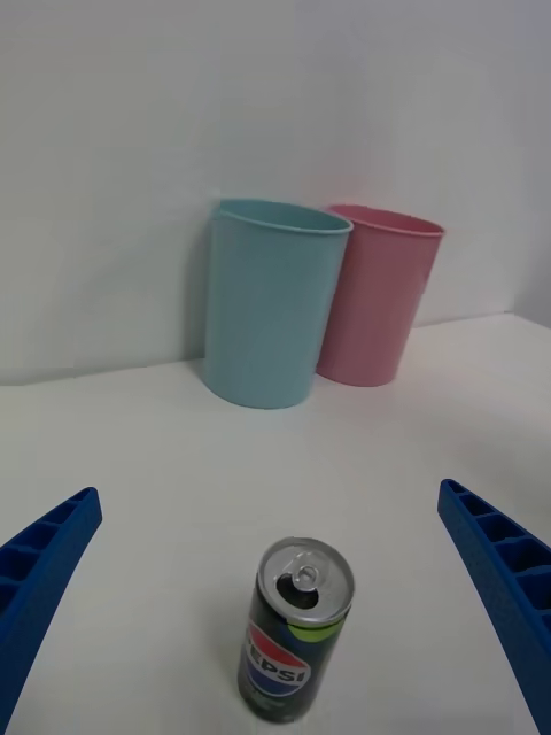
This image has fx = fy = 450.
<question>Could you check which is nearer to the camera, the point at column 260, row 33 or the point at column 396, row 39?</question>
<answer>the point at column 260, row 33</answer>
<question>How far from the camera would you say the point at column 263, row 302 is? A rough figure will do.</question>
<answer>50 cm</answer>
<question>How far does the point at column 301, row 380 lie from the point of view of this shot? A rough figure will do.</question>
<answer>57 cm</answer>
<question>From this vantage point, how far off is the point at column 478, row 194? A rough figure will do.</question>
<answer>82 cm</answer>
<question>Where along the depth axis is the point at column 377, row 341, counting from the camera? A rough figure will do.</question>
<answer>62 cm</answer>
<question>depth of the point at column 235, row 473
A rough figure will do.</question>
<answer>45 cm</answer>
